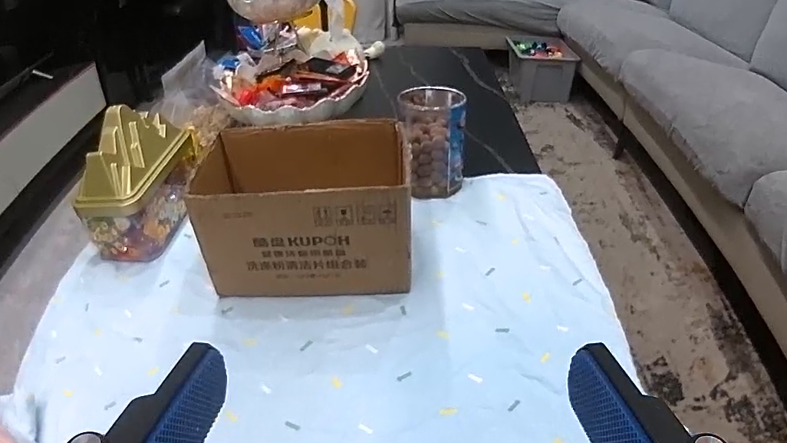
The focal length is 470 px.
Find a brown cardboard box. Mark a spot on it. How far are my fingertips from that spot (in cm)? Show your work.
Where the fingertips would meet: at (401, 342), depth ≈ 12.9 cm
Brown cardboard box: at (294, 211), depth ≈ 46.1 cm
Ahead = object depth − fingertip depth = 46.1 − 12.9 = 33.2 cm
Right of the fingertips ≈ -10.3 cm
Down from the fingertips ≈ -3.7 cm
Straight-line distance = √(ahead² + right² + down²) = √(33.2² + (-10.3)² + (-3.7)²) = 35.0 cm
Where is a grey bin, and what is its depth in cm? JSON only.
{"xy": [541, 79], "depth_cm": 185.6}
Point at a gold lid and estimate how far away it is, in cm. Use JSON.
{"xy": [141, 149], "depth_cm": 58.4}
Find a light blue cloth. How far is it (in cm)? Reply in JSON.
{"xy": [409, 429], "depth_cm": 39.9}
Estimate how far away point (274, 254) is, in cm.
49.5
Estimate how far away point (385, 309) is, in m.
0.523
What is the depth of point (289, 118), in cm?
73.5
